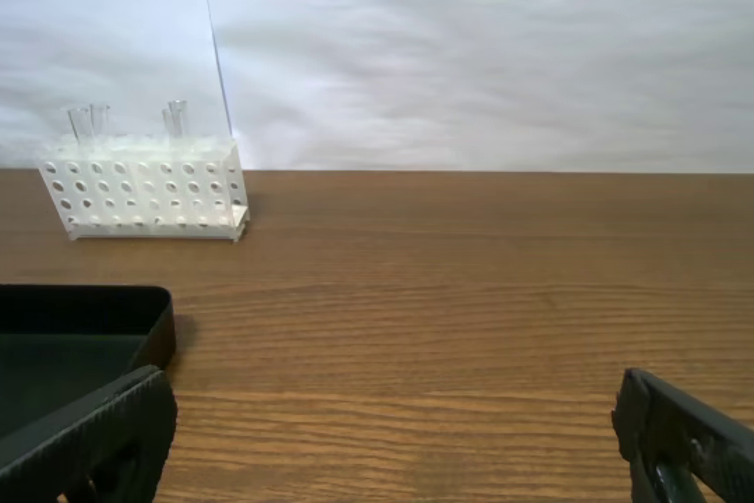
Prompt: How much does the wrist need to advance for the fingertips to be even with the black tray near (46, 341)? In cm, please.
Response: 19.4

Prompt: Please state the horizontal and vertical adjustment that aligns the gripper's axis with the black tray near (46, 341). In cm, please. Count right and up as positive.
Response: [-26.7, -14.7]

